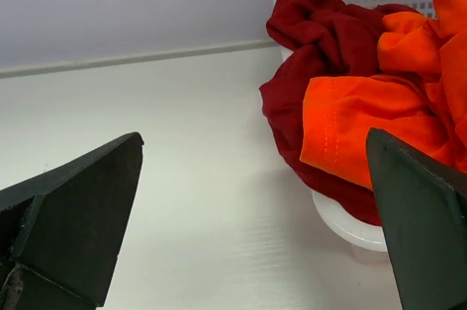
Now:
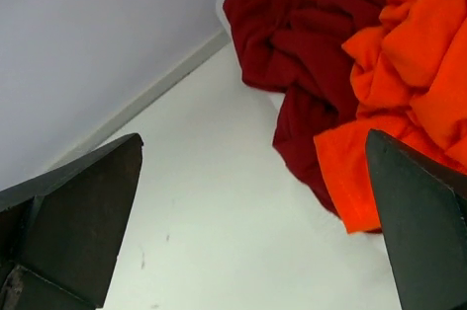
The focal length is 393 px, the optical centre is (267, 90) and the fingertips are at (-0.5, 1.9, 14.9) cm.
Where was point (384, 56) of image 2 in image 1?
[426, 23]
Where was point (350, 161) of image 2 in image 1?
[342, 100]
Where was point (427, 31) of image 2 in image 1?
out of view
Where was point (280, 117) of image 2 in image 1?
[283, 65]
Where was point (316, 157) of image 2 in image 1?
[302, 94]
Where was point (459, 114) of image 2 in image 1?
out of view
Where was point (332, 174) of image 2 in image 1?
[317, 105]
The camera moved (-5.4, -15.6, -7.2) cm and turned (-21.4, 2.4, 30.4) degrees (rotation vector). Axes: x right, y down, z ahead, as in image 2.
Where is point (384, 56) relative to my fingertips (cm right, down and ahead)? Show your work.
Same point in image 1: (426, 23)
Lens distortion: small
Corrected for the turn = (426, 23) rotated by (21.4, -2.4, -30.4) degrees = (328, -223)
Shift in y = -223 - 56 = -279 px
Pixels from centre = -223 - 90 = -313 px
Depth = (focal length · move down - pixels from centre · move ahead) / shift = (393 · (-15.6) - (-313) · (-7.2)) / (-279) = (-6130.8 - 2253.6) / (-279) = -8384.4 / (-279) = 30.1 cm
Right of the camera = (x - centre x) · depth / focal length = (384 - 267) · 30.1 / 393 = 9.0 cm
Down from the camera = (y - centre y) · depth / focal length = (56 - 90) · 30.1 / 393 = -2.6 cm
From the fingertips = (right, down, depth) - fingertips = (9.0, -2.6, 30.1) - (-0.5, 1.9, 14.9) = (9.5, -4.5, 15.2) cm
Would the fingertips close on that exact spot? no
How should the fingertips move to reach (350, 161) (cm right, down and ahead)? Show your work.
Same point in image 1: (342, 100)
Lens distortion: small
Corrected for the turn = (342, 100) rotated by (21.4, -2.4, -30.4) degrees = (285, -84)
Shift in y = -84 - 161 = -245 px
Pixels from centre = -84 - 90 = -174 px
Depth = (focal length · move down - pixels from centre · move ahead) / shift = (393 · (-15.6) - (-174) · (-7.2)) / (-245) = (-6130.8 - 1252.8) / (-245) = -7383.6 / (-245) = 30.1 cm
Right of the camera = (x - centre x) · depth / focal length = (350 - 267) · 30.1 / 393 = 6.4 cm
Down from the camera = (y - centre y) · depth / focal length = (161 - 90) · 30.1 / 393 = 5.4 cm
From the fingertips = (right, down, depth) - fingertips = (6.4, 5.4, 30.1) - (-0.5, 1.9, 14.9) = (6.9, 3.5, 15.2) cm
Would the fingertips close on that exact spot? no
